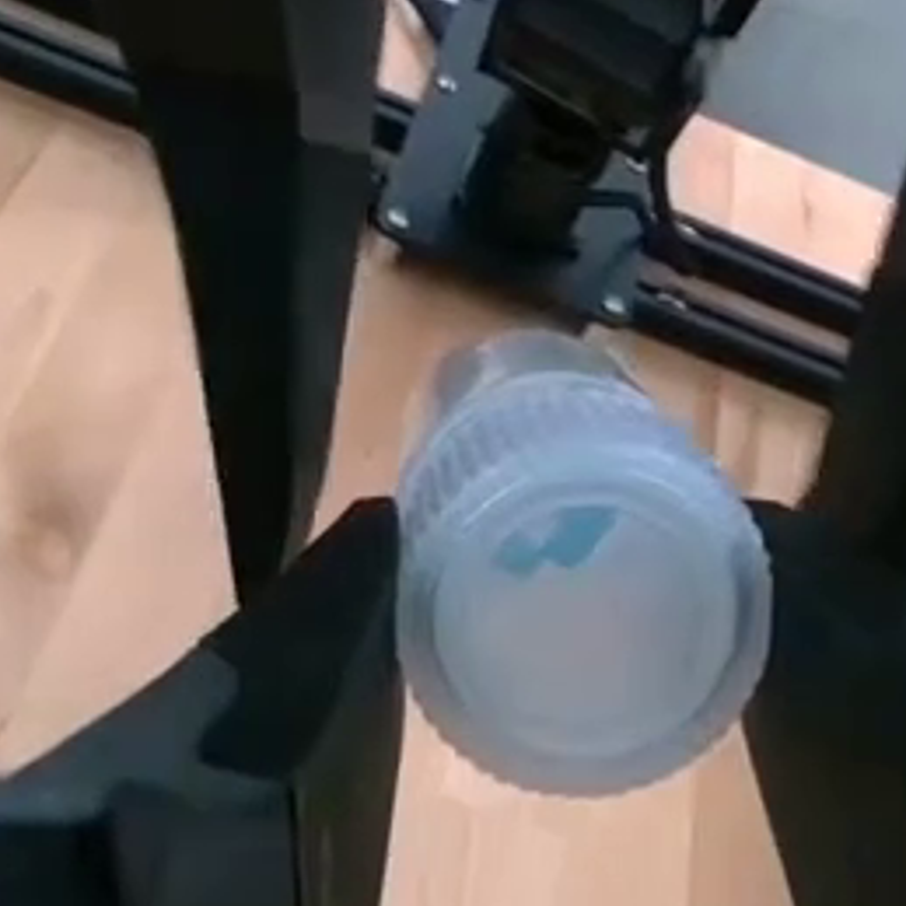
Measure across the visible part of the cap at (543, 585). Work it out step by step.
True size ≈ 3.1 cm
Opposite edges: (404, 585), (767, 585)
Apparent size = 767 - 404 = 363 px
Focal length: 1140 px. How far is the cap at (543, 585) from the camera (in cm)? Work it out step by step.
Depth = focal length * true size / apparent size = 1140 * 3.1 / 363 = 9.7 cm
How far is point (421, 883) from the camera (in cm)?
37.3
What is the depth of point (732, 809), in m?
0.428
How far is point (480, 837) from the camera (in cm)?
38.9
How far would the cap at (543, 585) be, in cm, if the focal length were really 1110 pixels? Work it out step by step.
Depth = focal length * true size / apparent size = 1110 * 3.1 / 363 = 9.5 cm
